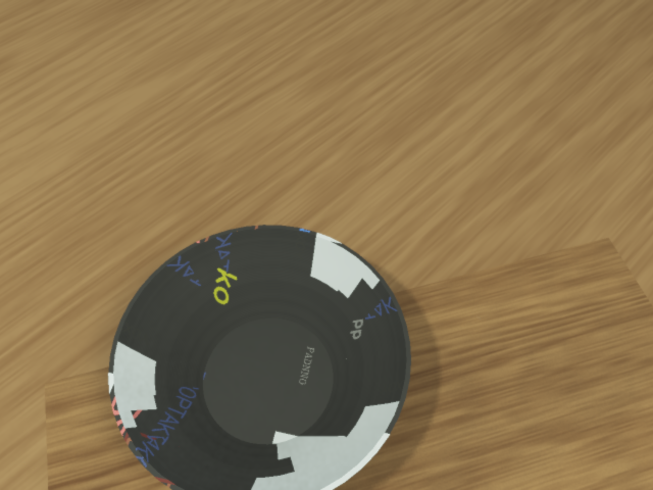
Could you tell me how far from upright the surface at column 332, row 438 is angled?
approx. 41 degrees
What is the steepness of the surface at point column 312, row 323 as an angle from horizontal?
approx. 47 degrees
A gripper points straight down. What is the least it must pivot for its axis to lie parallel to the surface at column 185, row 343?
approx. 42 degrees
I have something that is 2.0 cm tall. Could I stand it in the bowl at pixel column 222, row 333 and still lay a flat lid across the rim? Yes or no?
yes
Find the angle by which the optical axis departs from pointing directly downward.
approx. 32 degrees
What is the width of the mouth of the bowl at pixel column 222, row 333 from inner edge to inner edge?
approx. 12.8 cm
